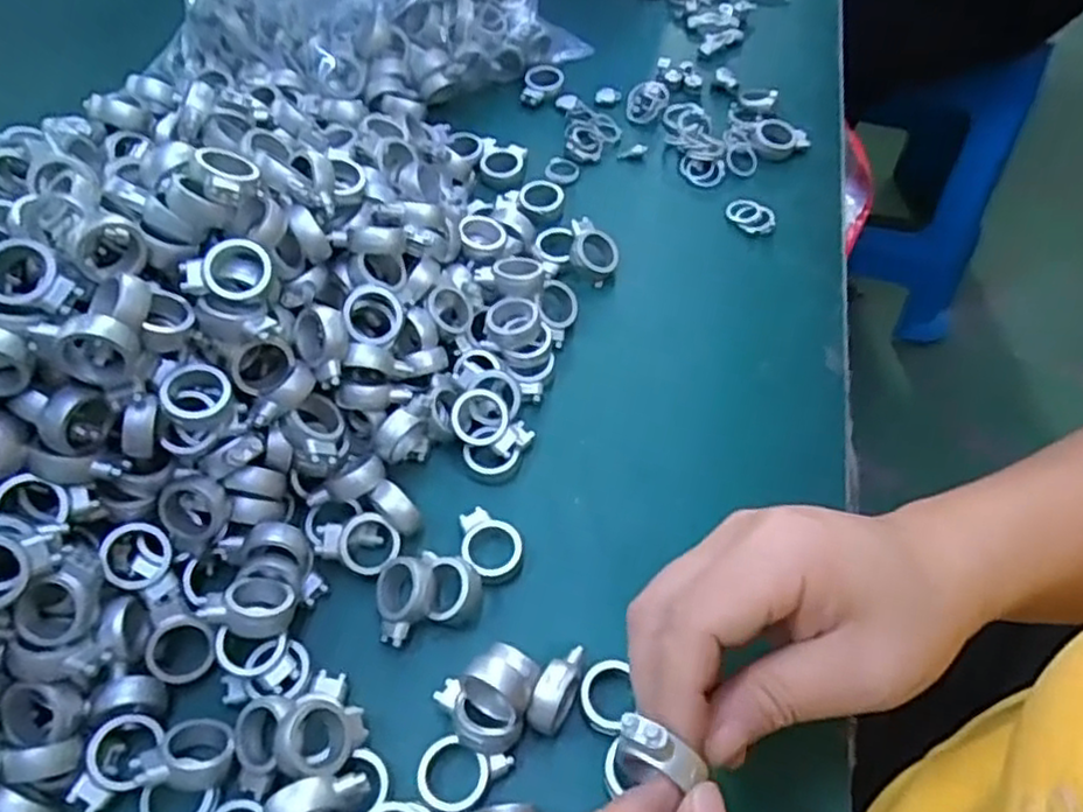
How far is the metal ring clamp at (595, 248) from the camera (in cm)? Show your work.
Endpoints: (572, 219), (600, 286)
Actual size ≈ 3.9 cm
Size in pixels = √((600 − 572)² + (286 − 219)²) = 73 px
Focal length ≈ 780 px
Depth = focal length × actual size / size in pixels = 780 × 3.9 / 73 = 41.7 cm
